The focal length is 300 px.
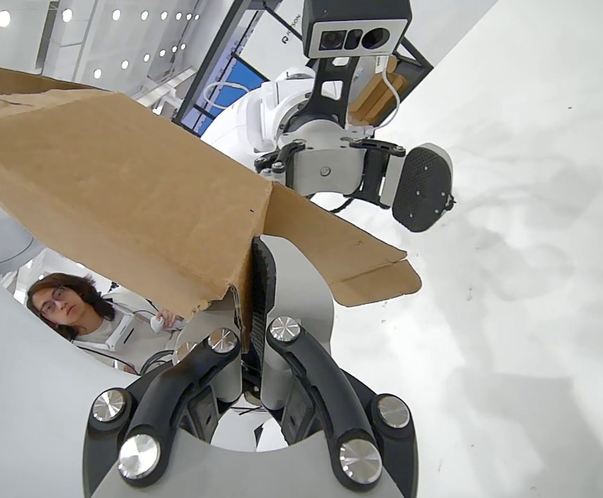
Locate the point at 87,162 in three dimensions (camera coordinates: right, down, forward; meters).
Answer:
(-0.065, -0.026, 0.082)

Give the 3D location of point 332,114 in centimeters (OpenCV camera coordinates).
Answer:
(2.5, -11.9, 26.5)

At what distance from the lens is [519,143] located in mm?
308

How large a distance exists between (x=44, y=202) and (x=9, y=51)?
16.430 feet

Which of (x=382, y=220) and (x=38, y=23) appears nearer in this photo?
(x=382, y=220)

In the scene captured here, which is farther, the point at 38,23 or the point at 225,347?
the point at 38,23

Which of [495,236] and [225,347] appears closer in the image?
[225,347]

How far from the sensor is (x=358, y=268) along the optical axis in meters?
0.160

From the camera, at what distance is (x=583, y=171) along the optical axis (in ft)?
0.807

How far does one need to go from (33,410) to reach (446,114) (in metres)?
0.626

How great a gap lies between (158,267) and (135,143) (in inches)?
2.03

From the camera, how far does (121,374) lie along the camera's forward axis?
0.378 metres

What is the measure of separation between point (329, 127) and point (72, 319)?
1078 millimetres

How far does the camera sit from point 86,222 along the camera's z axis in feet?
0.236

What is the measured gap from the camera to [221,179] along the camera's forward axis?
11.5cm

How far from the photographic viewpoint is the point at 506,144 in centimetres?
32.1

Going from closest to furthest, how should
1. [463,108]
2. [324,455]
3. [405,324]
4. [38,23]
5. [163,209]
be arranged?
[324,455]
[163,209]
[405,324]
[463,108]
[38,23]

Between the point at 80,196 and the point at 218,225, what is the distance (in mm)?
40

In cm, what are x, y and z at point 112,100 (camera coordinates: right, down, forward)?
(-7.4, -5.9, 10.7)

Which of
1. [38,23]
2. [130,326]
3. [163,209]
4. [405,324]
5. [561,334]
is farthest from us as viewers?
[38,23]

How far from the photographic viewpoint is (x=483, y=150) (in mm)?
343

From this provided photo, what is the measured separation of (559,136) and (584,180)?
5.9cm

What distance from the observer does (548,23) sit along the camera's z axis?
1.119 feet
